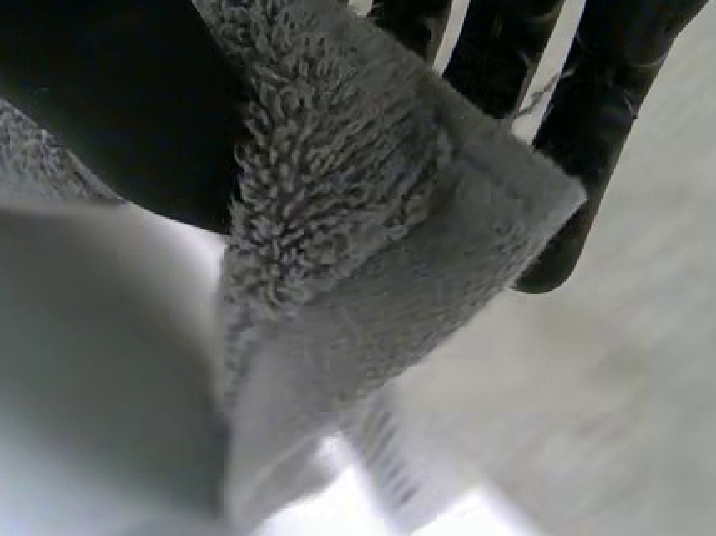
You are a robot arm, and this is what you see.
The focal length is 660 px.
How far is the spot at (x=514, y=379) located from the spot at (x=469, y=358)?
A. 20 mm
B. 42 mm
B
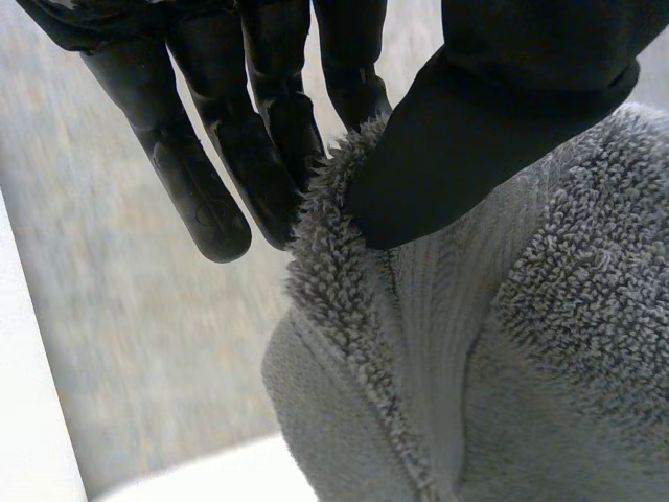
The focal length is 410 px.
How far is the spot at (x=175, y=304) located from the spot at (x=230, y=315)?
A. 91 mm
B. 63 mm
A
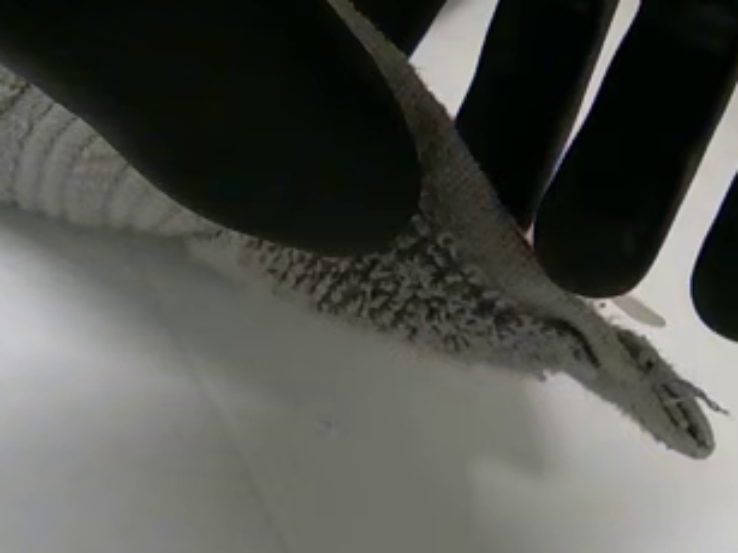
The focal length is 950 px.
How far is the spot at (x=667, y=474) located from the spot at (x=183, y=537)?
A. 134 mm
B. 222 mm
A
